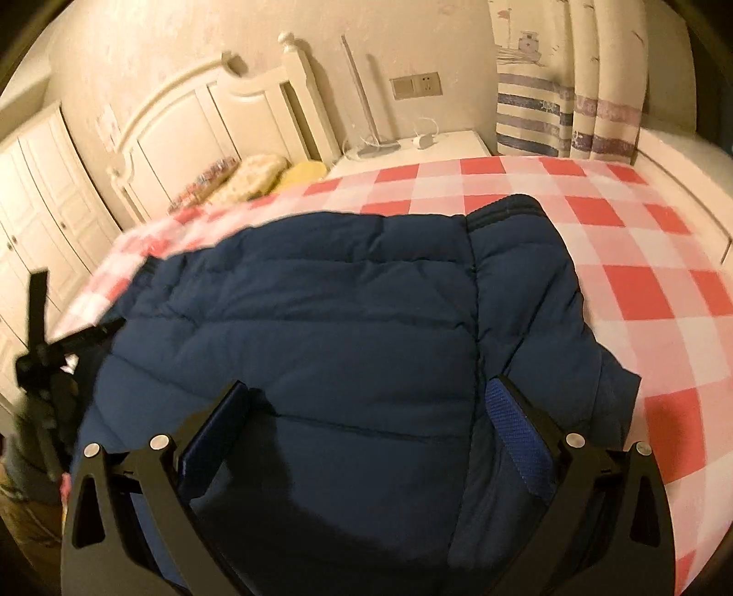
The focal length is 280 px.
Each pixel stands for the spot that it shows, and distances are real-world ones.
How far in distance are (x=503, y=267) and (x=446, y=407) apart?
0.246ft

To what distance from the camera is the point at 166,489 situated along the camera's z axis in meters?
0.04

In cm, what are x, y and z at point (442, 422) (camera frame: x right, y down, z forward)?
(2.8, 4.5, 9.7)

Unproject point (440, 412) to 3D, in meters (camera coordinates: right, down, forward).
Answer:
(0.027, 0.042, 0.099)

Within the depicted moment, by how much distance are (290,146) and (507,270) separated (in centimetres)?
113.6

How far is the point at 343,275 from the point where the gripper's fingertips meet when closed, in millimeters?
56

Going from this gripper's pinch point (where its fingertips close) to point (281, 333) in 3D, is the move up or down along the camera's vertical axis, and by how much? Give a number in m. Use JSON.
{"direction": "up", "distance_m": 0.022}

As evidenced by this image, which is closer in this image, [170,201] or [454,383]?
[454,383]

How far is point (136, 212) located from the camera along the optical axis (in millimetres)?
1384

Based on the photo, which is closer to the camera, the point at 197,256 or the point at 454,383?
the point at 454,383

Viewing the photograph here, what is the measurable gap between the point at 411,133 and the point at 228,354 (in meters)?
1.06

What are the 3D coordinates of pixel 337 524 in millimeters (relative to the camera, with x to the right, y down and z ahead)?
(-10, 76, 74)

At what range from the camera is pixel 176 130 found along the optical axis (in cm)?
94.4

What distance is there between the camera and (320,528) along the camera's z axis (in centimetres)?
7.3

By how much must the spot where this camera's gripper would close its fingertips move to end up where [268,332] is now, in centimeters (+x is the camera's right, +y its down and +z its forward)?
(-4.9, -2.2, 0.0)

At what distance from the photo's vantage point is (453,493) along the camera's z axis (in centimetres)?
8.0

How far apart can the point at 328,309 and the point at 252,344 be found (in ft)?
0.14

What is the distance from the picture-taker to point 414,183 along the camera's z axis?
321mm

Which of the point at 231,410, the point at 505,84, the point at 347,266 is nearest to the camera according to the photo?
the point at 231,410

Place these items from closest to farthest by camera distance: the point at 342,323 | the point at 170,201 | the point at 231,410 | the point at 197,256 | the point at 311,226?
the point at 231,410, the point at 342,323, the point at 311,226, the point at 197,256, the point at 170,201

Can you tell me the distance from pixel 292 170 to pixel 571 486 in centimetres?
113.3

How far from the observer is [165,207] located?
1324 mm

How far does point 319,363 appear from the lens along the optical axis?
11.4cm

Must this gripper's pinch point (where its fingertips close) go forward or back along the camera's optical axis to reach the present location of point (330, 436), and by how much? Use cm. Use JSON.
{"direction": "back", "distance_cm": 3.0}

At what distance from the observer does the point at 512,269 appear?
125 mm

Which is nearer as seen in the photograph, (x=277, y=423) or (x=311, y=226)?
(x=277, y=423)

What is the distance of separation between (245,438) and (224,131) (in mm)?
1313
